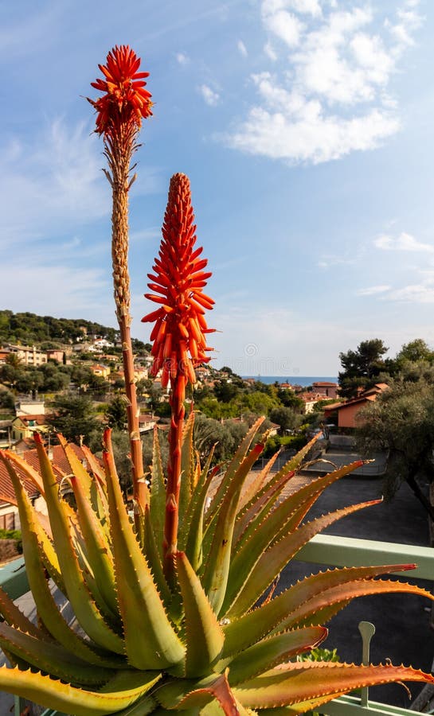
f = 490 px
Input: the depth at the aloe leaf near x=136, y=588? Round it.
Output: 71 centimetres
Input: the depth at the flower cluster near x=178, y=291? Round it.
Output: 74 centimetres
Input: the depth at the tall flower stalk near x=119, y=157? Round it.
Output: 78 centimetres
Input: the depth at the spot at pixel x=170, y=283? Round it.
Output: 74 centimetres
